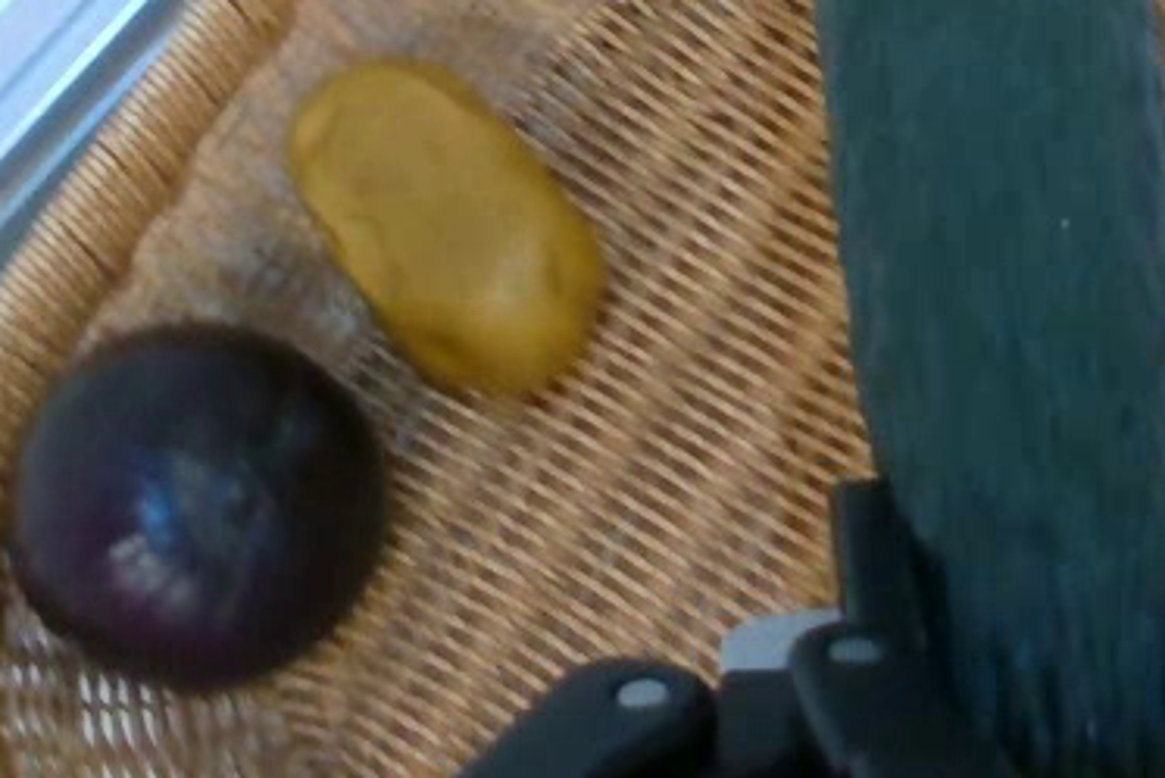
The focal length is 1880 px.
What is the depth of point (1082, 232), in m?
0.159
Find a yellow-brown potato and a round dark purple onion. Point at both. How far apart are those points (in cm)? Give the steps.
Yellow-brown potato: pixel (445, 226), depth: about 41.5 cm
Round dark purple onion: pixel (195, 504), depth: about 39.1 cm
Difference in the image plane: about 7.5 cm
Depth difference = 41.5 - 39.1 = 2.4 cm
Total distance = sqrt(difference in the image plane^2 + depth difference^2) = sqrt(7.5^2 + 2.4^2) = 7.9 cm
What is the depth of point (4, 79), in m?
0.544
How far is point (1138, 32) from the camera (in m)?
0.165
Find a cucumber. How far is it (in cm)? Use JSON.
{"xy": [991, 142], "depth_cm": 15.9}
